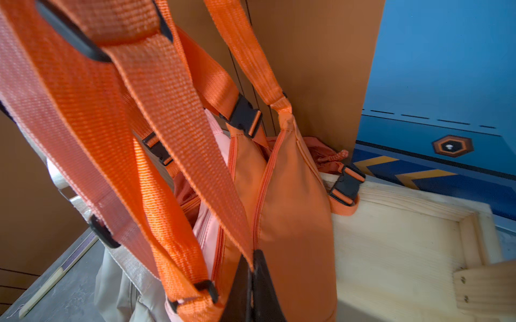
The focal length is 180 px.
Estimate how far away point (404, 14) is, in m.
0.217
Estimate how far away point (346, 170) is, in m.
0.332
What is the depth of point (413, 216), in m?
0.324
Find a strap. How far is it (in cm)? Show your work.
Location: (258, 68)
Edges: (238, 61), (261, 49)
Size in the image = √((261 − 238)² + (61 − 49)²) = 26 px
Real size ≈ 2.7 cm
Depth = focal length × real size / size in the image = 180 × 2.7 / 26 = 18.7 cm
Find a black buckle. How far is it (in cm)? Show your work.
Location: (244, 120)
Edges: (235, 127), (252, 106)
Size in the image = √((252 − 235)² + (127 − 106)²) = 27 px
Real size ≈ 3.8 cm
Depth = focal length × real size / size in the image = 180 × 3.8 / 27 = 25.3 cm
